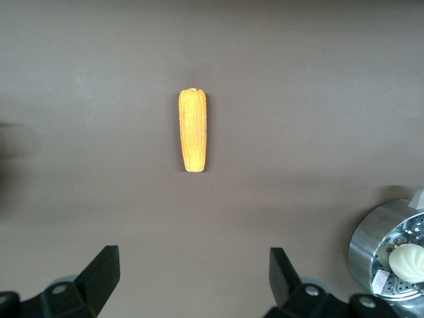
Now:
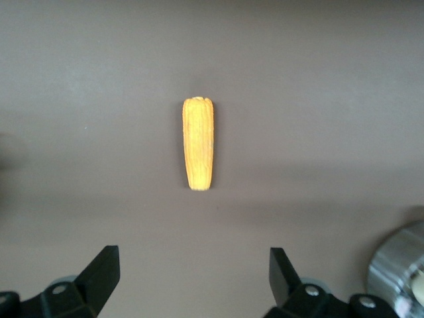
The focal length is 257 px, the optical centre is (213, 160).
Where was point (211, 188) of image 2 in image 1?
[205, 171]
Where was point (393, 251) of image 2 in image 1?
[369, 226]
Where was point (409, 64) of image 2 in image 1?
[378, 59]
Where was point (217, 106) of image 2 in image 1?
[210, 97]
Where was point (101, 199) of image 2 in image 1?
[106, 183]
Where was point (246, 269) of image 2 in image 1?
[238, 247]
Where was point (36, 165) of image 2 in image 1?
[47, 153]
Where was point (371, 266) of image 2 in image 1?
[351, 243]
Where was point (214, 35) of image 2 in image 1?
[206, 34]
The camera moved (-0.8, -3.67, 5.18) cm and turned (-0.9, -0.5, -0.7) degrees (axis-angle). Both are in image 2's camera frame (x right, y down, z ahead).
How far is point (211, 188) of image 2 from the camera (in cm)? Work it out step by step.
Same point in image 1: (205, 171)
Lens distortion: small
Corrected for the turn = (205, 171) rotated by (0.9, 0.5, 0.7) degrees = (207, 167)
Shift in y = 167 - 188 = -21 px
Pixels from centre = 167 - 160 = 7 px
Depth = (focal length * move down - pixels from centre * move ahead) / shift = (257 * (-3.67) - 7 * 5.18) / (-21) = (-943.19 - 36.26) / (-21) = -979.45 / (-21) = 46.6 cm
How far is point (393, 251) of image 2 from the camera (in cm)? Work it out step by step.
Same point in image 1: (369, 226)
Lens distortion: small
Corrected for the turn = (369, 226) rotated by (0.9, 0.5, 0.7) degrees = (371, 224)
Shift in y = 224 - 251 = -27 px
Pixels from centre = 224 - 160 = 64 px
Depth = (focal length * move down - pixels from centre * move ahead) / shift = (257 * (-3.67) - 64 * 5.18) / (-27) = (-943.19 - 331.52) / (-27) = -1274.71 / (-27) = 47.2 cm
